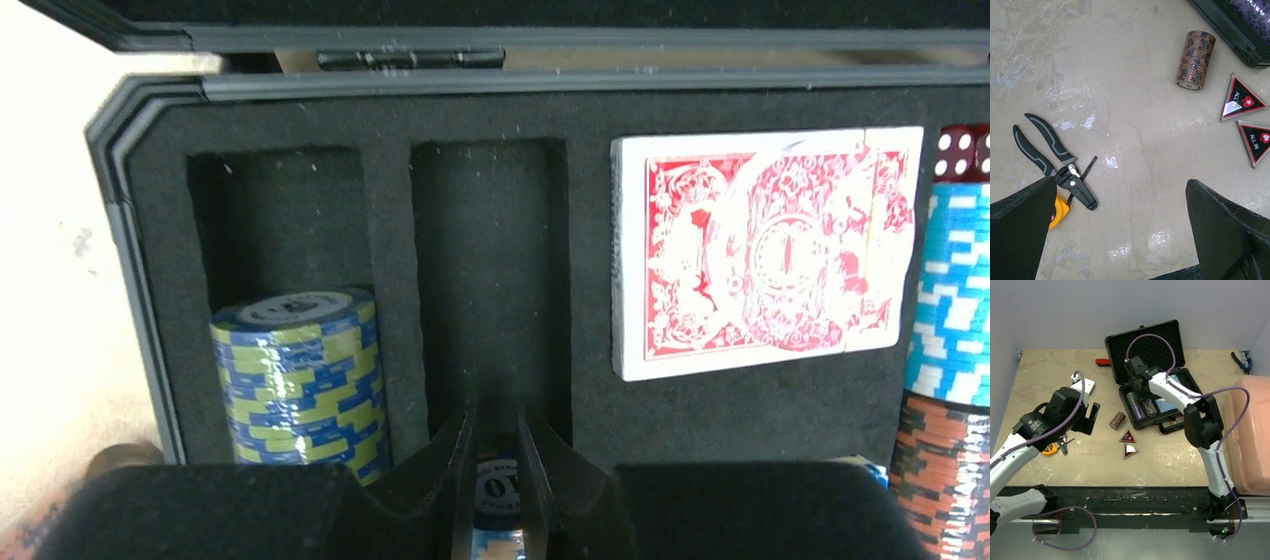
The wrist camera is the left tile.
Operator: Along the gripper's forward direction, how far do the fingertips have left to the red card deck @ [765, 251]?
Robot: 0.9 in in the pointing direction.
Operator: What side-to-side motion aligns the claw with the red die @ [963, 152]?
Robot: Approximately 5.8 in right.
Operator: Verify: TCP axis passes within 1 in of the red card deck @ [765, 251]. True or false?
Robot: False.
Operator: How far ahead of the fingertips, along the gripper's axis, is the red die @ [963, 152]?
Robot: Estimated 2.3 in.
